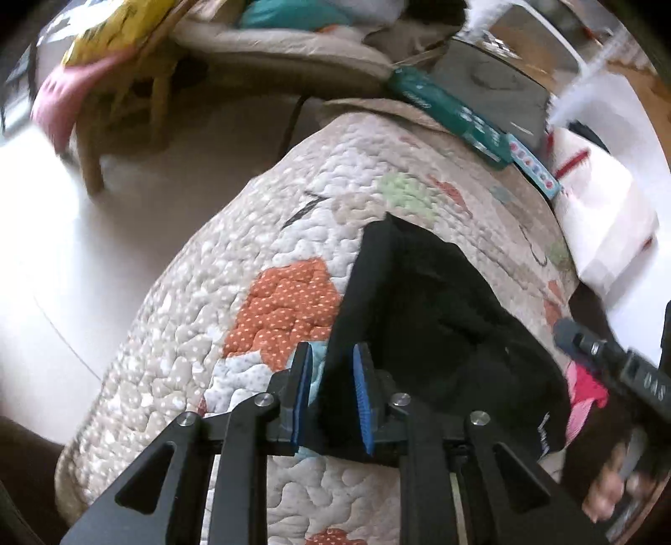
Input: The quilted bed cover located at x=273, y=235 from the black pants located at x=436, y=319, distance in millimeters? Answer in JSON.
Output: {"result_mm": 151}
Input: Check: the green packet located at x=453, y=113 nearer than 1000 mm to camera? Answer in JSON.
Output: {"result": true}
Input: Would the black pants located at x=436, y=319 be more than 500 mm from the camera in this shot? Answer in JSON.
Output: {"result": false}
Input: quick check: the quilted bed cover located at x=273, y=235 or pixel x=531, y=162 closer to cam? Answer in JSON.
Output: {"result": "quilted bed cover located at x=273, y=235"}
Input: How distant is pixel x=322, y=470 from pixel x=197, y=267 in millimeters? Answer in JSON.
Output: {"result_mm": 177}
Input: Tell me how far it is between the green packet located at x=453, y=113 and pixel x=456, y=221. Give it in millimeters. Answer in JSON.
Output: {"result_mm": 299}
